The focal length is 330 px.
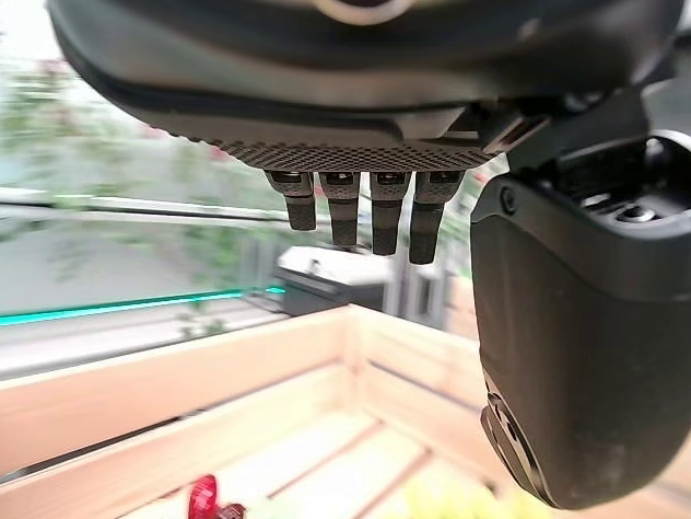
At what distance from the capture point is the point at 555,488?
0.09 metres

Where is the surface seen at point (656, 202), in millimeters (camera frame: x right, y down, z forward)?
(62, -12, 64)

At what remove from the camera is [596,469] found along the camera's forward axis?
0.265 ft

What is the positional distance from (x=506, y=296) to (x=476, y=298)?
21 mm

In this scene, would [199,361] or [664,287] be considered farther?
[199,361]

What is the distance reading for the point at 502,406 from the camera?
4.27 inches

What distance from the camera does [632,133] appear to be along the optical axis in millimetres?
62

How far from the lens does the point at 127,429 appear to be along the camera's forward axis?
273mm

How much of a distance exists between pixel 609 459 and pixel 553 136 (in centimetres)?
8.1

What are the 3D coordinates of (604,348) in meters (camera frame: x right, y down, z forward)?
(0.057, 0.020, 0.069)

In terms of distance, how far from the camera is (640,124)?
0.198 feet

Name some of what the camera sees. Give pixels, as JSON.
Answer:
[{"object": "red berry", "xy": [203, 495]}]

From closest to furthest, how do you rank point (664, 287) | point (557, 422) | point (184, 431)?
point (664, 287), point (557, 422), point (184, 431)

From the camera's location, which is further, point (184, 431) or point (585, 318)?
point (184, 431)

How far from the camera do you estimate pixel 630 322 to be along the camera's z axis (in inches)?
2.54

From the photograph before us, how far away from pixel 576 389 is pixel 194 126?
0.10 m

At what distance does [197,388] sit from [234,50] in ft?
1.07

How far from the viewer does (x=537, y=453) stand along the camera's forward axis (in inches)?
3.74
